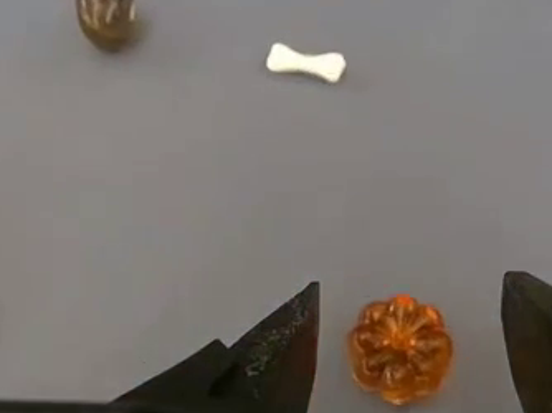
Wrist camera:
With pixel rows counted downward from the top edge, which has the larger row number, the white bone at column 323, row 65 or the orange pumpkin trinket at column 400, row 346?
the orange pumpkin trinket
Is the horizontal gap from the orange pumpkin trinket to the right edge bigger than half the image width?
no
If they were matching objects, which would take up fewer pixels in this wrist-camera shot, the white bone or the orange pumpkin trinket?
the white bone
